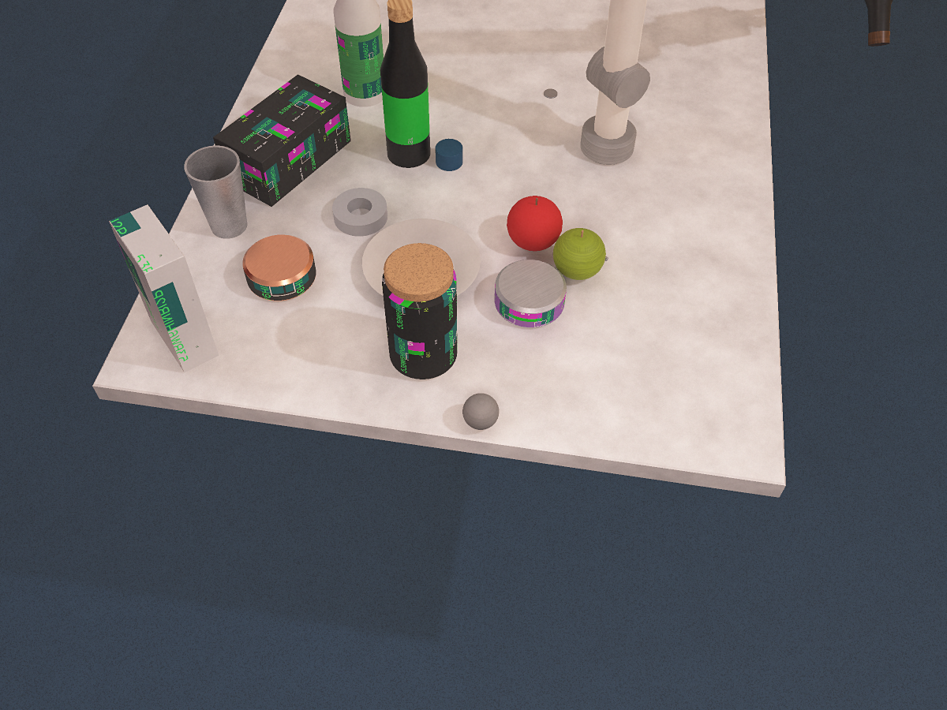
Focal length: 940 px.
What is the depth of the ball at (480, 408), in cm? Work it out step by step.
Actual span ≈ 3.9 cm
Edge pixels: (480, 393), (480, 429)
Apparent span = 429 - 393 = 36 px
Distance from the camera = focal length · actual span / apparent span = 940 · 3.9 / 36 = 101.8 cm
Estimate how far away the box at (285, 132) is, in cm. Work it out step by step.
Actual span ≈ 11.0 cm
Edge pixels: (262, 101), (313, 170)
Apparent span = √((313 - 262)² + (170 - 101)²) = 86 px
Distance from the camera = focal length · actual span / apparent span = 940 · 11.0 / 86 = 120.2 cm
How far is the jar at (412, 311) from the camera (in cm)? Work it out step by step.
Actual span ≈ 7.5 cm
Edge pixels: (385, 311), (456, 311)
Apparent span = 456 - 385 = 71 px
Distance from the camera = focal length · actual span / apparent span = 940 · 7.5 / 71 = 99.3 cm
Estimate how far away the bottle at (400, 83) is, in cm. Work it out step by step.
Actual span ≈ 5.8 cm
Edge pixels: (381, 84), (427, 82)
Apparent span = √((427 - 381)² + (84 - 82)²) = 46 px
Distance from the camera = focal length · actual span / apparent span = 940 · 5.8 / 46 = 118.5 cm
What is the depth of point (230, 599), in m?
1.59
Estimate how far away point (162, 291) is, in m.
0.96
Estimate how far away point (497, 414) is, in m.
1.01
